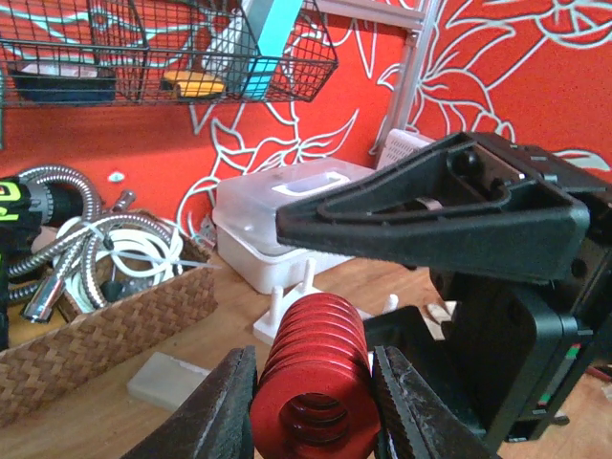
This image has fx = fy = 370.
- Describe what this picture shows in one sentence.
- A ribbed red object sits between dark gripper fingers at the bottom, with a black robotic gripper, a white storage box and a woven basket of hoses on a table behind it, in front of a red wall with white line drawings.
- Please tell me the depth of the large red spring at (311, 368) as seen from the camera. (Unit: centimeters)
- 8 cm
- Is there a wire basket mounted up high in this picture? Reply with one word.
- Yes
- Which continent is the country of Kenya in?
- Kenya is in Africa.
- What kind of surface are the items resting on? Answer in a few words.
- A brown wooden tabletop
